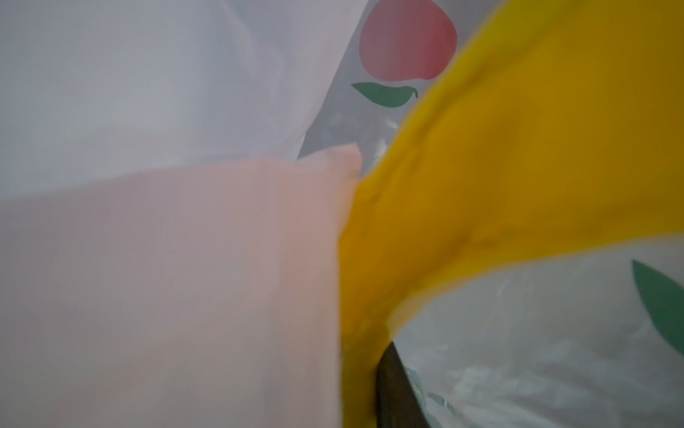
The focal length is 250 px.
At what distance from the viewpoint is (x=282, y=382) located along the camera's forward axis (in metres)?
0.22

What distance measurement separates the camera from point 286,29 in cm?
23.0

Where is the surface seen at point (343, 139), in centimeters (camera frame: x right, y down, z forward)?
(0.1, -5.8, 20.9)

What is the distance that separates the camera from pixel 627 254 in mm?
134

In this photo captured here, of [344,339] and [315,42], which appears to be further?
[315,42]

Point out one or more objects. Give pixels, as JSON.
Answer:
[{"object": "yellow banana", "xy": [522, 165]}]

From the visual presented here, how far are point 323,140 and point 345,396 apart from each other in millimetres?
181

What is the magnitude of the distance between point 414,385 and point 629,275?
0.14m

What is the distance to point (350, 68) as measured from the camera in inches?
7.88

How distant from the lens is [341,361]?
7.7 cm

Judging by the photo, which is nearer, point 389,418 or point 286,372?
point 389,418

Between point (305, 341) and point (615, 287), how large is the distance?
0.643ft

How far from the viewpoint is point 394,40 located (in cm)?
18.1

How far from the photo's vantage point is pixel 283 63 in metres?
0.23

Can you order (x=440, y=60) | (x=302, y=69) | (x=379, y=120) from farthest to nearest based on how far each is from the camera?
(x=302, y=69)
(x=379, y=120)
(x=440, y=60)

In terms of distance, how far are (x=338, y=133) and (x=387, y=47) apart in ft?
0.22

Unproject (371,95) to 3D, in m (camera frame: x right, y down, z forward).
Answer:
(0.022, -0.085, 0.193)

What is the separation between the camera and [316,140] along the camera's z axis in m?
0.22
